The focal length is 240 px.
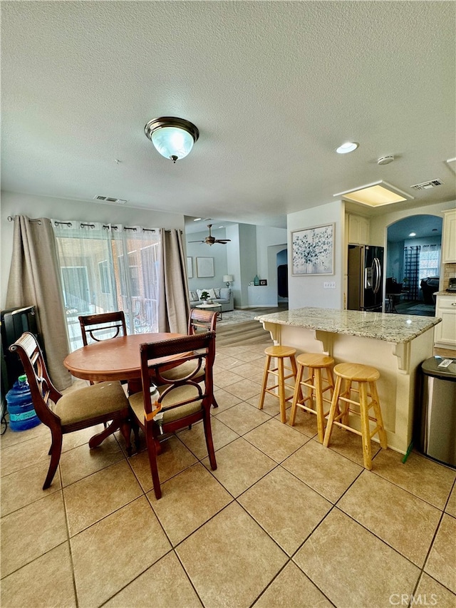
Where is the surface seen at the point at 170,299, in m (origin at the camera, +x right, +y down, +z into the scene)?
(-0.99, -0.09, 4.21)

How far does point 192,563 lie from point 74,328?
10.2 feet

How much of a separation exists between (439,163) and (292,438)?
3.14 metres

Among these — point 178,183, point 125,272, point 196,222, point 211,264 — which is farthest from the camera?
point 211,264

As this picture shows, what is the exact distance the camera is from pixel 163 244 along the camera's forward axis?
4137 millimetres

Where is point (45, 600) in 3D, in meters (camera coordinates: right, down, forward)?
(-0.77, 1.25, 1.03)

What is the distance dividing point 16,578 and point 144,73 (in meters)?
2.53

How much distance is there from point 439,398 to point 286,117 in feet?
7.17

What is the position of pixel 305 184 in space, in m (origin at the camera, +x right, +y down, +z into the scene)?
(0.97, -1.51, 3.08)

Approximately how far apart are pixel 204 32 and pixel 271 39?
1.04 feet

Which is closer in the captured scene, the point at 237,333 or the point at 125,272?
the point at 125,272

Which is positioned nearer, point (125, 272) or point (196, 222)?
point (125, 272)

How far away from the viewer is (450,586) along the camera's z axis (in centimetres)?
102

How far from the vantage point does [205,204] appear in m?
3.85

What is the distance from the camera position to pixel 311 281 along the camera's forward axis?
14.6ft

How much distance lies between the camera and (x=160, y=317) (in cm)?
415

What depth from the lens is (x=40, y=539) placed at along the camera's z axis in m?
1.28

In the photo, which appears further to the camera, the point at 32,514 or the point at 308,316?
the point at 308,316

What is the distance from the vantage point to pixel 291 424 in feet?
7.06

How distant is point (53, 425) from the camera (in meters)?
1.58

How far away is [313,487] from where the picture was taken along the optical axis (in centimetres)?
153

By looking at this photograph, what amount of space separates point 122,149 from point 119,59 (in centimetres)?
91

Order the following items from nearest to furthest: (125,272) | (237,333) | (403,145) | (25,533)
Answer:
(25,533)
(403,145)
(125,272)
(237,333)
